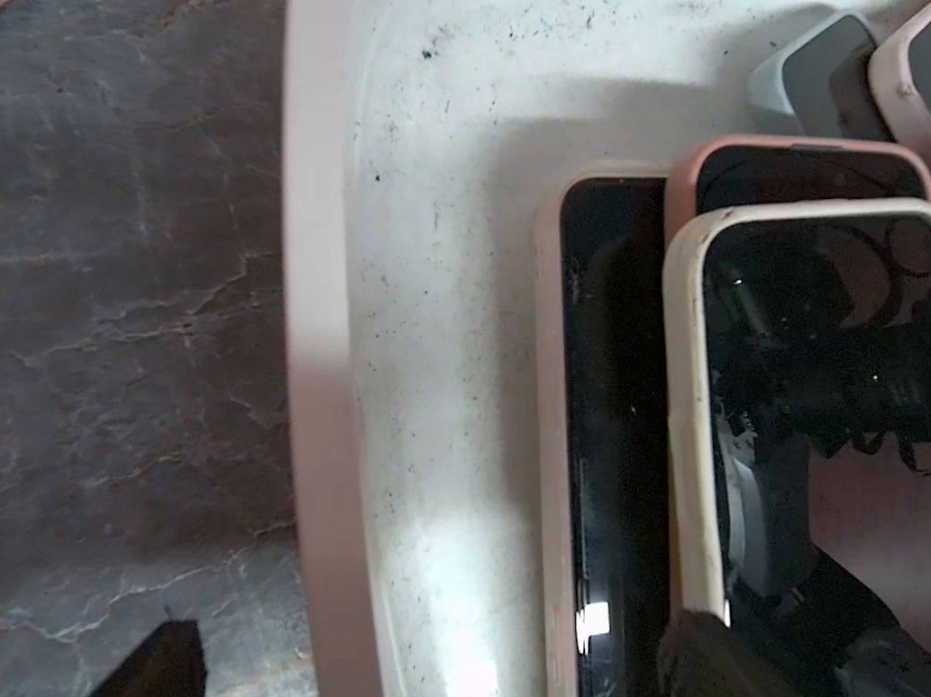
**Sideways distance, fingertips to the cream-cased phone at x=825, y=468 (inches)? Tell me briefly.**
Best guess: 3.4 inches right.

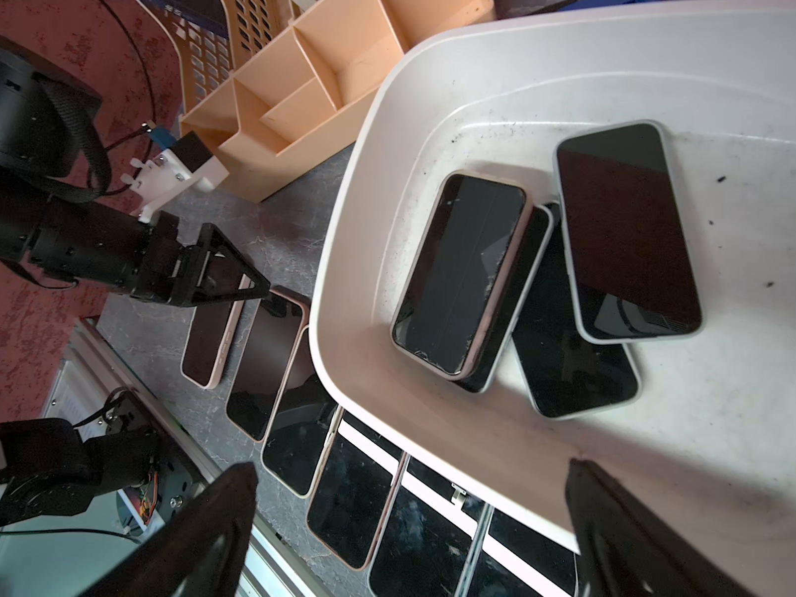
**Sideways distance, fingertips to the phones at x=460, y=273 (inches)? Tell me briefly.**
Best guess: 1.6 inches right.

